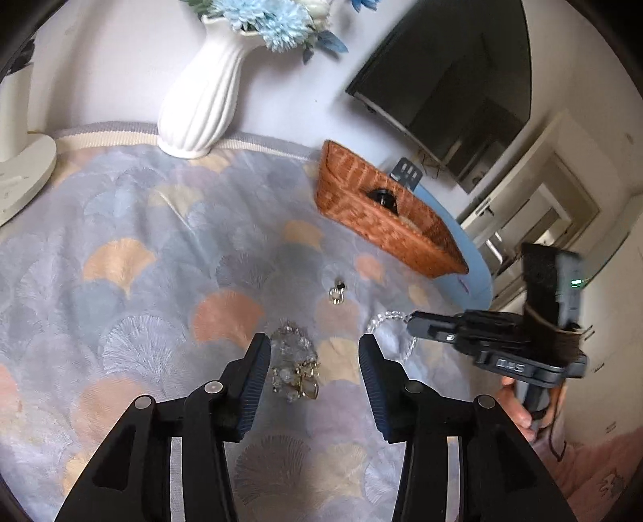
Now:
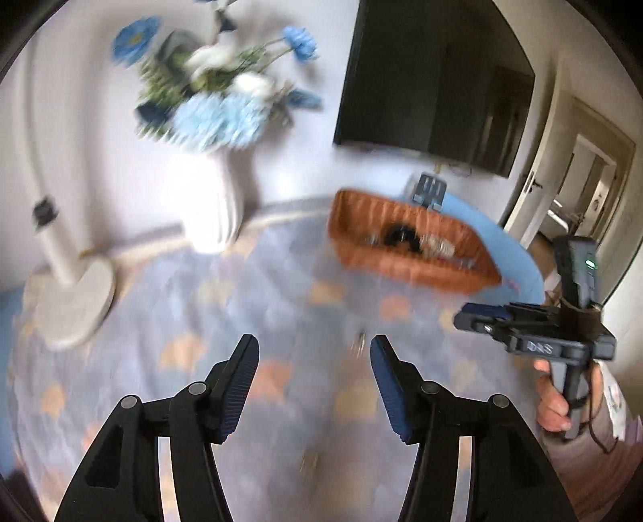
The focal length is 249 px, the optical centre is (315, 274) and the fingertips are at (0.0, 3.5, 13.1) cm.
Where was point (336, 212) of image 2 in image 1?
[325, 156]
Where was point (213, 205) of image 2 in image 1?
[207, 99]
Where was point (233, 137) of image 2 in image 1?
[271, 33]
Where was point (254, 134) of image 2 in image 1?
[291, 40]
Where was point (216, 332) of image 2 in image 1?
[168, 244]
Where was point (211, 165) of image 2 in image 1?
[226, 55]
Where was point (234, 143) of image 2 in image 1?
[270, 38]
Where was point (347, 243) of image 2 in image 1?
[335, 188]
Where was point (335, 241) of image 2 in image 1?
[317, 185]
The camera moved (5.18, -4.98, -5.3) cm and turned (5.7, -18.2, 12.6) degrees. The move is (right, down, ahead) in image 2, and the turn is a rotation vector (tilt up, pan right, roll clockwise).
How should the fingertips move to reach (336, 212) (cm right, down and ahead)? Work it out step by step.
In image 1: (325, 156)
Lens distortion: small
With the camera's turn undone = (325, 156) rotated by (-5.7, 18.2, -12.6) degrees = (381, 172)
Shift in x = 381 - 336 = 45 px
Pixels from centre = 381 - 315 = 66 px
Depth = (focal length * move right - pixels from centre * move ahead) / shift = (249 * 5.18 - 66 * (-5.3)) / 45 = (1289.82 - (-349.8)) / 45 = 1639.62 / 45 = 36.4 cm
Right of the camera: about 3.2 cm
Down from the camera: about -9.3 cm
From the fingertips = (right, down, depth) - fingertips = (3.2, -9.3, 36.4) - (0.0, 3.5, 13.1) = (3.2, -12.8, 23.3) cm
Between the fingers? no
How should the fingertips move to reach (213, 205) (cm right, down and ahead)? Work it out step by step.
In image 1: (207, 99)
Lens distortion: too large to triangulate
Estimated depth: about 29.2 cm
Right of the camera: about -13.2 cm
Down from the camera: about -8.8 cm
From the fingertips = (right, down, depth) - fingertips = (-13.2, -8.8, 29.2) - (0.0, 3.5, 13.1) = (-13.2, -12.3, 16.1) cm
Between the fingers? no
